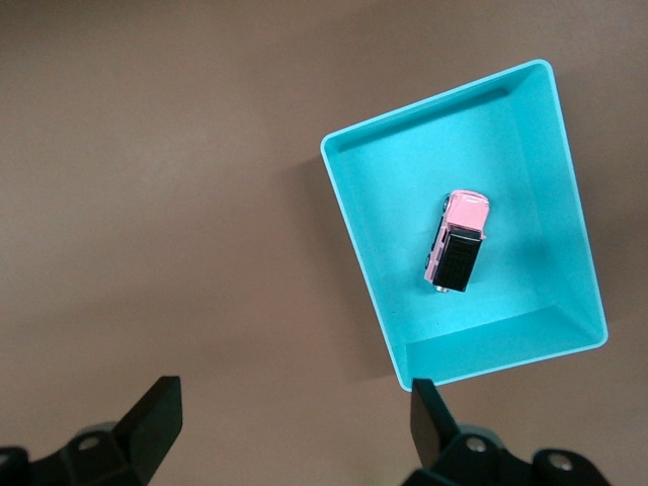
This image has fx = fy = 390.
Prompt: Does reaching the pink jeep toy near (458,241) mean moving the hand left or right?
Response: Right for the pink jeep toy near (458,241).

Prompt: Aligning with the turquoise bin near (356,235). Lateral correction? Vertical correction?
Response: 5.0cm to the right and 3.5cm up to line up with the turquoise bin near (356,235).

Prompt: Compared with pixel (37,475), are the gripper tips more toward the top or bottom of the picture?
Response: The gripper tips are nearer the top of the picture than pixel (37,475).

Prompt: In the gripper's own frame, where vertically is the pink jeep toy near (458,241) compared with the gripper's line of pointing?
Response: 2.7cm up in the tool frame.

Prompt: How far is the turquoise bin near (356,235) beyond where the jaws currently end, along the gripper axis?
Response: About 30.8cm along the axis.

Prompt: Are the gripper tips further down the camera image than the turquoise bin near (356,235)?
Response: Yes.

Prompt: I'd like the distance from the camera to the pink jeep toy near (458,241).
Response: I'd estimate 47.9cm.

